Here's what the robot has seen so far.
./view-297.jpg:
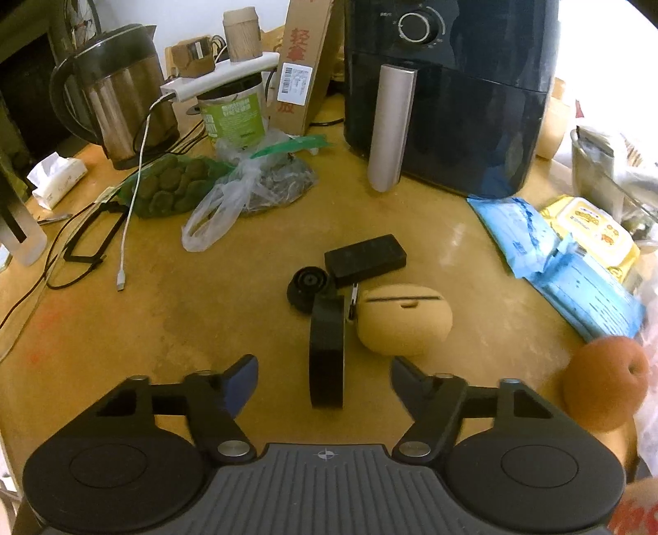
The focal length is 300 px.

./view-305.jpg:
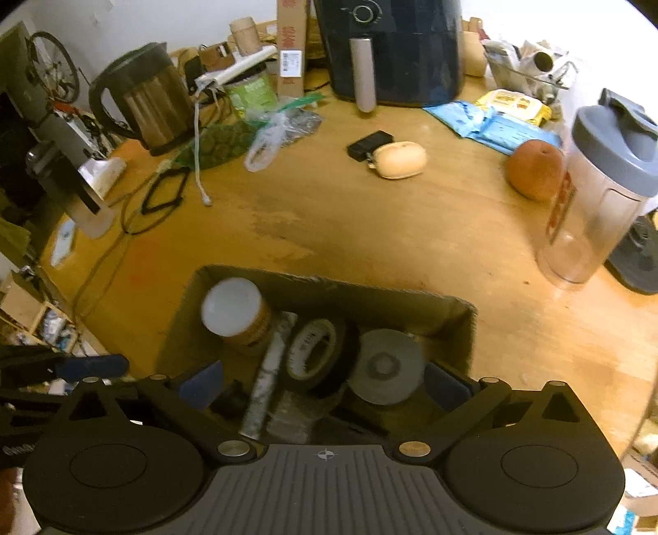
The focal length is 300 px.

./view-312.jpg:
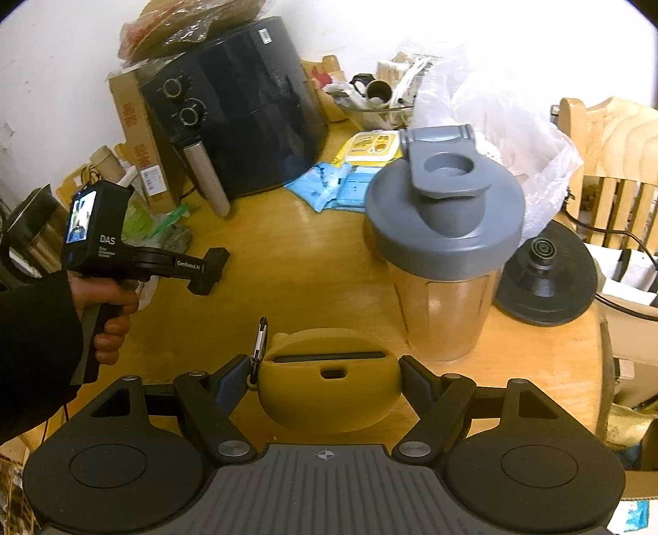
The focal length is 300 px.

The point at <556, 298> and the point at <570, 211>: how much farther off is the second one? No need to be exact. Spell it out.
seven centimetres
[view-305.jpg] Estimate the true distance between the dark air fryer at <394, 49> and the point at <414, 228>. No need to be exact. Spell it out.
thirty-three centimetres
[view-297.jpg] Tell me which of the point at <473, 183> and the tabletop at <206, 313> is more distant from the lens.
the point at <473, 183>
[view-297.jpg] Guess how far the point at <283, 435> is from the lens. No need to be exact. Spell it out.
nineteen centimetres
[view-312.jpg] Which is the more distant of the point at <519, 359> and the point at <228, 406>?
the point at <519, 359>
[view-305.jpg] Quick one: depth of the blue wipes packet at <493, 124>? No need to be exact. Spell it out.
thirty-seven centimetres
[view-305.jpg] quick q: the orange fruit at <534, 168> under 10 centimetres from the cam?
no
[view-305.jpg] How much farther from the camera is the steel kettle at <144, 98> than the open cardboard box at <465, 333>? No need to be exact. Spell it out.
thirty centimetres
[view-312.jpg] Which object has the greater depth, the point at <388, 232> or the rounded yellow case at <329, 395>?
the point at <388, 232>
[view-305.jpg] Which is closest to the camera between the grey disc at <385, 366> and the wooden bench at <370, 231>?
the grey disc
